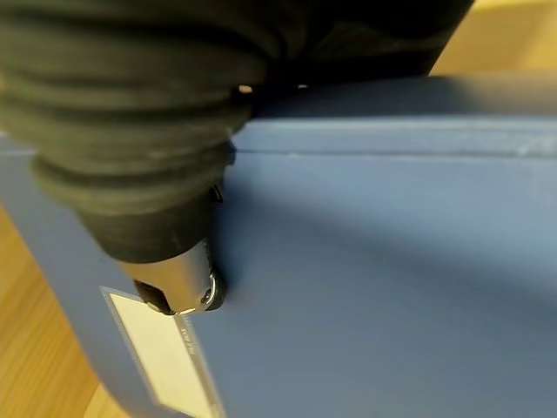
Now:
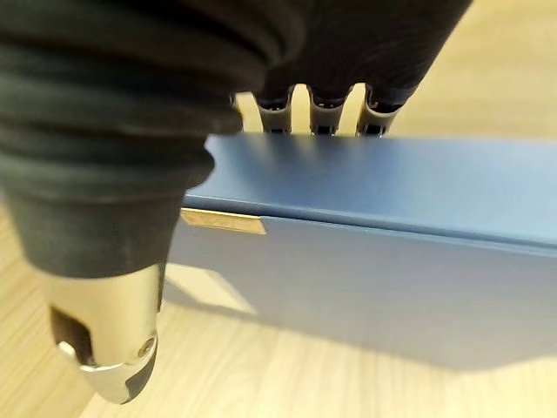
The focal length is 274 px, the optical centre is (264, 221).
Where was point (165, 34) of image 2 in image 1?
on the gripper
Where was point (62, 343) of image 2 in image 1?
on the gripper
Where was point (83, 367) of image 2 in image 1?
on the gripper
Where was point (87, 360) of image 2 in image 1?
on the gripper
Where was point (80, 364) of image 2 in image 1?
on the gripper
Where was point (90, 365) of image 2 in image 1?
on the gripper
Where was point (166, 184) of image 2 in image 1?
on the gripper
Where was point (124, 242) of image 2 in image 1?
on the gripper
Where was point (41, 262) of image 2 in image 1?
on the gripper
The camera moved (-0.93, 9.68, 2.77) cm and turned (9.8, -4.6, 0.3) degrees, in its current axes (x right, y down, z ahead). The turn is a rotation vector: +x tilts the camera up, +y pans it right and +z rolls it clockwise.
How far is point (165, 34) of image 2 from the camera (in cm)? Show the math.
In image 1: it moves with the camera, so can't triangulate
Estimated depth ≈ 3.8 cm
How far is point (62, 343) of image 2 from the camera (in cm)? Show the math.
In image 1: it moves with the camera, so can't triangulate
Estimated depth ≈ 6.5 cm
